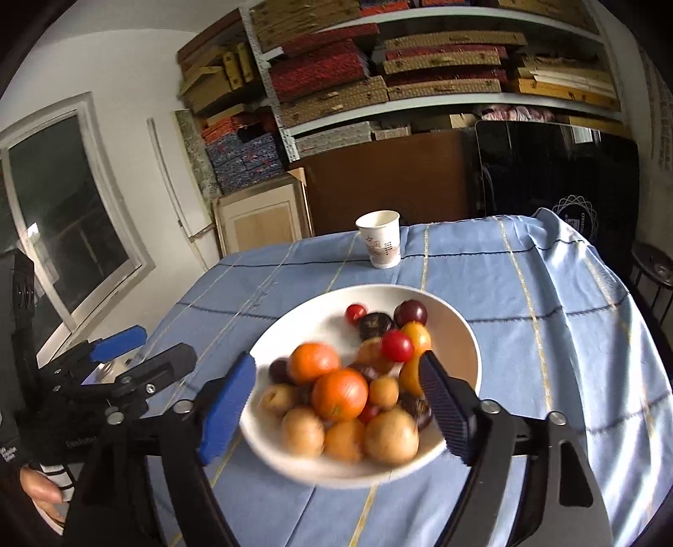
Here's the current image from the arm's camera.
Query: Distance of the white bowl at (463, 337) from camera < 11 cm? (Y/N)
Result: N
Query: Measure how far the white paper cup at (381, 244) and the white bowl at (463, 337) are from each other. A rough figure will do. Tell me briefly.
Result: Around 22 cm.
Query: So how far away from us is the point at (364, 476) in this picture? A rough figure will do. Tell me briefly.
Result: 16 cm.
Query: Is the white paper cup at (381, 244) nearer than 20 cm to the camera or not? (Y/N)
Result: N
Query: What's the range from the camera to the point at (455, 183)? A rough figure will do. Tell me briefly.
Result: 104 cm.
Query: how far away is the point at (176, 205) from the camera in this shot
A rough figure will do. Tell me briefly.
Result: The depth is 127 cm.
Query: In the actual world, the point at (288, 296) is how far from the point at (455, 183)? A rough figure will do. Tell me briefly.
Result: Just about 99 cm.
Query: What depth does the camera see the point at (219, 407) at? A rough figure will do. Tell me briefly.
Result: Somewhere near 8 cm.
